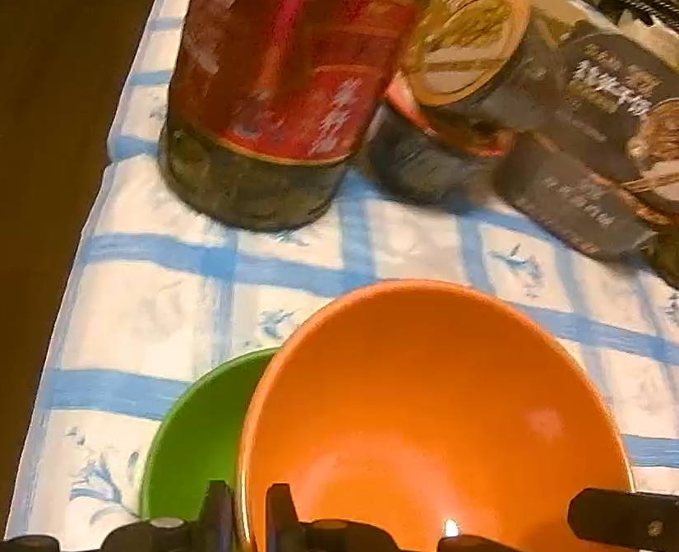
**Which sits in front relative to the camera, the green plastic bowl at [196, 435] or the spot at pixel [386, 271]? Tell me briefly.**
That's the green plastic bowl at [196, 435].

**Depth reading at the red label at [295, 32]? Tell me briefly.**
Close to 0.352 m.

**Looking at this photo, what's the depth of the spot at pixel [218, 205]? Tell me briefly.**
I'd estimate 0.456 m.

